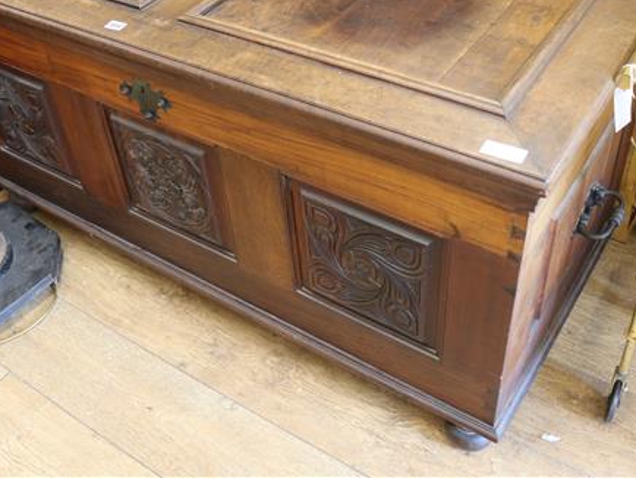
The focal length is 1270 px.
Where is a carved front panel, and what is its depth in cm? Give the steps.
Position in the image: (365, 264)
Edges: (293, 200), (434, 317)
Apparent size = √((434 - 293)² + (317 - 200)²) = 183 px
True size ≈ 34.0 cm
Depth = focal length · true size / apparent size = 1270 · 34.0 / 183 = 236.0 cm
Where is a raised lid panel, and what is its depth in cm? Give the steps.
Position in the image: (409, 9)
Edges: (183, 18), (573, 24)
Apparent size = √((573 - 183)² + (24 - 18)²) = 390 px
True size ≈ 72.7 cm
Depth = focal length · true size / apparent size = 1270 · 72.7 / 390 = 236.7 cm
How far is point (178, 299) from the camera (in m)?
2.896
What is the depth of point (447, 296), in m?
2.264
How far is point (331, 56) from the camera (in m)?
2.245
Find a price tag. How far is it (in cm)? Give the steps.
Position in the image: (504, 151)
Edges: (481, 145), (526, 156)
Apparent size = √((526 - 481)² + (156 - 145)²) = 46 px
True size ≈ 7.5 cm
Depth = focal length · true size / apparent size = 1270 · 7.5 / 46 = 207.1 cm
